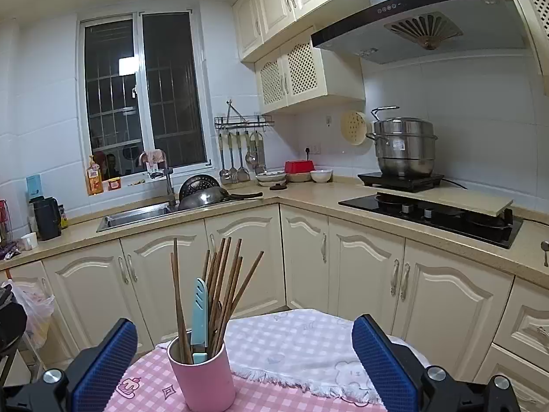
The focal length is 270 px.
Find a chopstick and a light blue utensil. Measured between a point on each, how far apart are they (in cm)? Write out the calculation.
Chopstick: at (185, 350), depth ~ 36.7 cm
Light blue utensil: at (200, 307), depth ~ 37.0 cm
Difference in the image plane ~ 7.1 cm
Depth difference = 37.0 - 36.7 = 0.3 cm
Straight-line distance = sqrt(difference in the image plane**2 + depth difference**2) = sqrt(7.1**2 + 0.3**2) = 7.1 cm
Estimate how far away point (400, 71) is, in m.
1.043
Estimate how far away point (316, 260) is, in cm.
128.8
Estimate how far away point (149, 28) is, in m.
1.439
